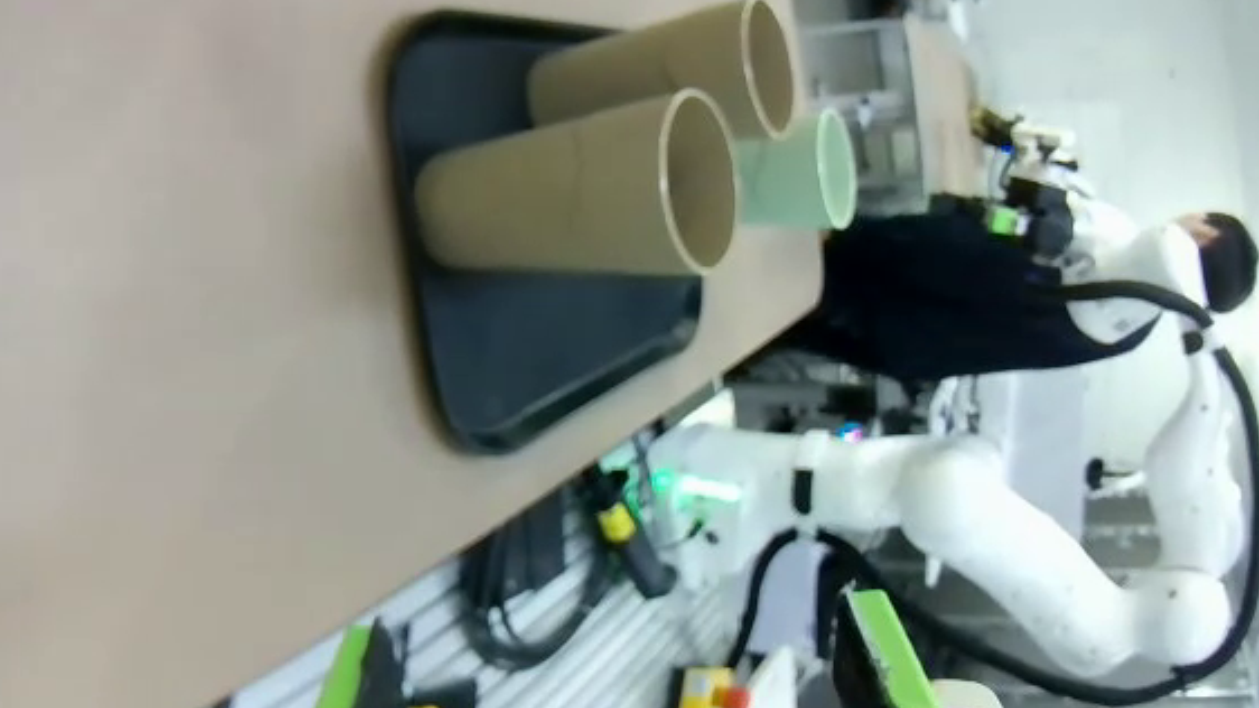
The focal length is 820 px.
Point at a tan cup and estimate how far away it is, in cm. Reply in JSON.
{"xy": [581, 187], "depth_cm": 36.8}
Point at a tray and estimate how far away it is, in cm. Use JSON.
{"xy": [514, 343], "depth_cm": 51.2}
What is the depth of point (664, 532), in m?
0.958
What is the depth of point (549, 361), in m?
0.542
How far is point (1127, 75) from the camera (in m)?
3.824
